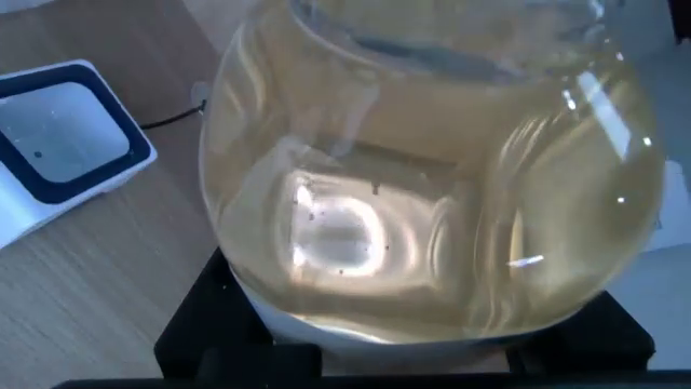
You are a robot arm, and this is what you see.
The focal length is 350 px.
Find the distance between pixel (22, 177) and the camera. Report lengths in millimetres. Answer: Pixel (22, 177) lies at roughly 255 millimetres from the camera.
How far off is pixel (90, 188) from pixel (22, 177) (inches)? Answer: Straight-line distance, pixel (22, 177) to pixel (90, 188): 1.7 inches.
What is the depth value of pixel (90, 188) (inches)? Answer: Relative to the camera, pixel (90, 188) sits at a depth of 11.5 inches.
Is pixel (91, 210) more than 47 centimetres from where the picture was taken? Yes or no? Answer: No
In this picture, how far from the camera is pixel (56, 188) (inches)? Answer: The estimated depth of pixel (56, 188) from the camera is 10.7 inches.
